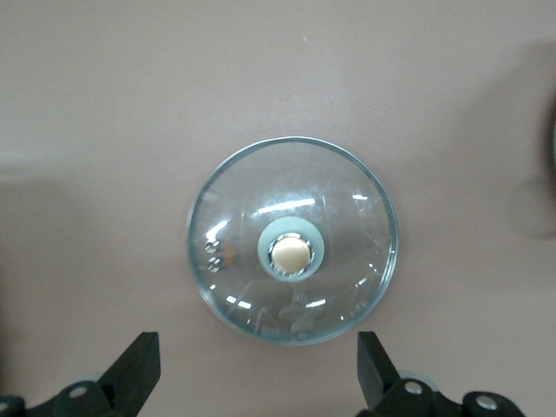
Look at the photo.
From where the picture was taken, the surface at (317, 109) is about 37 cm away.
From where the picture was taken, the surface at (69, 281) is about 40 cm away.
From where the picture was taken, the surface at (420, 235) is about 39 cm away.
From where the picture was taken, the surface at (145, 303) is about 40 cm away.
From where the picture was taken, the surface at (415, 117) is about 37 cm away.
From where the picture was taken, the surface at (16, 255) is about 40 cm away.
